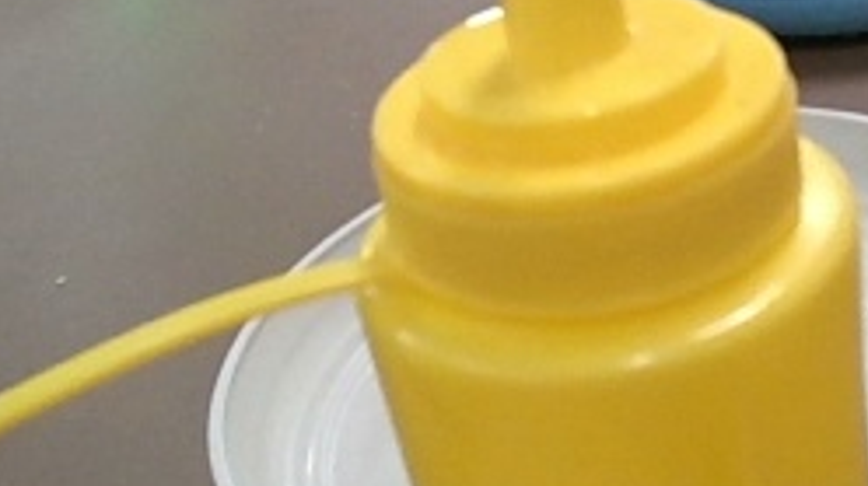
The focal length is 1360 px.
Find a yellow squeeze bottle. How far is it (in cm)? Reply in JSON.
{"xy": [614, 246], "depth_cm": 10.0}
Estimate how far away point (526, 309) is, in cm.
10.4
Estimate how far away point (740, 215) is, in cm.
10.5
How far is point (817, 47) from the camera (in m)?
0.478
